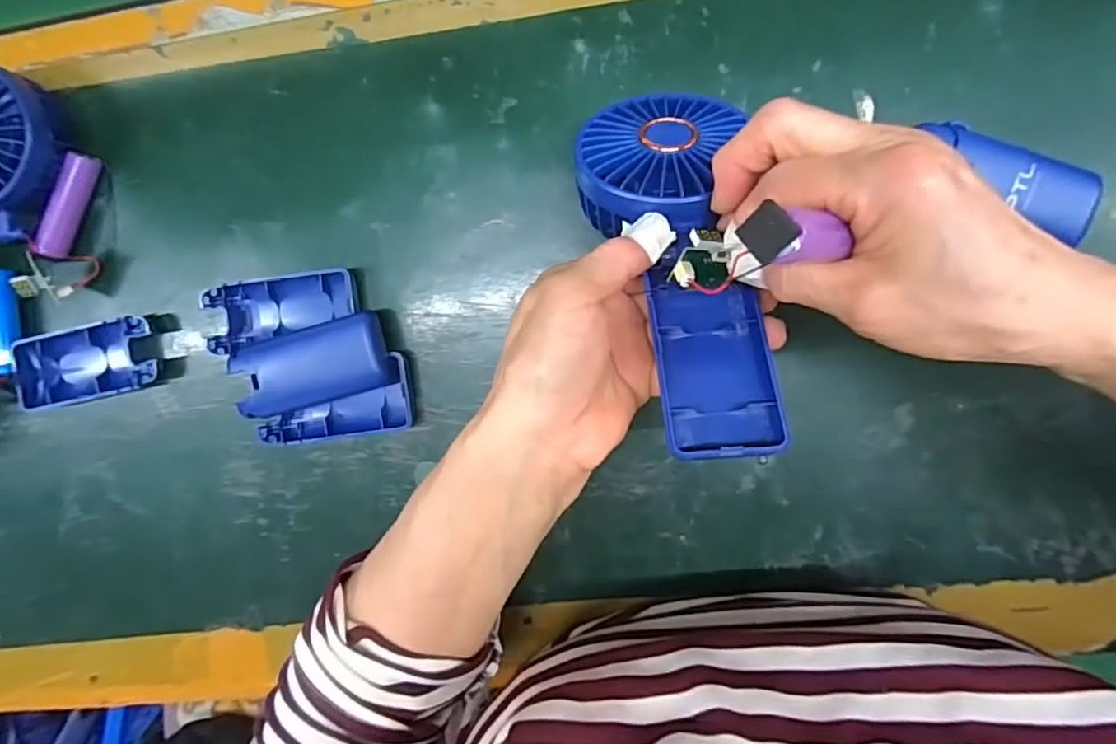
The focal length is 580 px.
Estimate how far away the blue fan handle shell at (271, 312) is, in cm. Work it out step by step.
Edge pixels: (207, 340), (359, 291)
Real size ≈ 9.6 cm
Size in the image = √((359 − 207)² + (340 − 291)²) = 160 px
Depth = focal length × real size / size in the image = 580 × 9.6 / 160 = 34.8 cm
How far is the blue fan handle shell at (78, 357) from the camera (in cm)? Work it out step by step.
Edge pixels: (15, 391), (162, 358)
Real size ≈ 9.2 cm
Size in the image = √((162 − 15)² + (391 − 358)²) = 151 px
Depth = focal length × real size / size in the image = 580 × 9.2 / 151 = 35.3 cm
